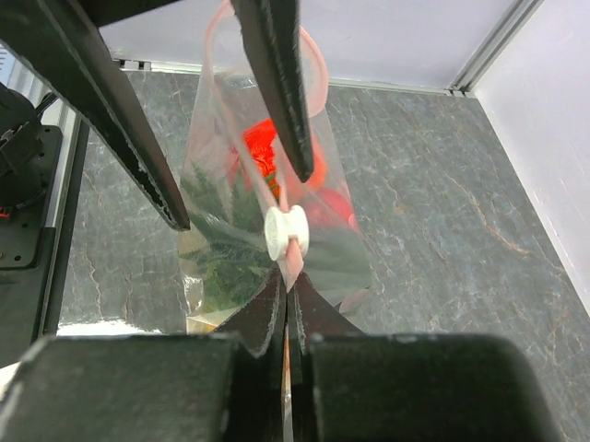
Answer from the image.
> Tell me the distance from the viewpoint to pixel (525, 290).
Around 527 millimetres.
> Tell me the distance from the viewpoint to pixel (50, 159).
Around 450 millimetres.
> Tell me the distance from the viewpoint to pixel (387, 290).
Around 476 millimetres.
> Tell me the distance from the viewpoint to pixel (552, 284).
Around 544 millimetres.
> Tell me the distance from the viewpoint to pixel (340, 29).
Around 646 millimetres.
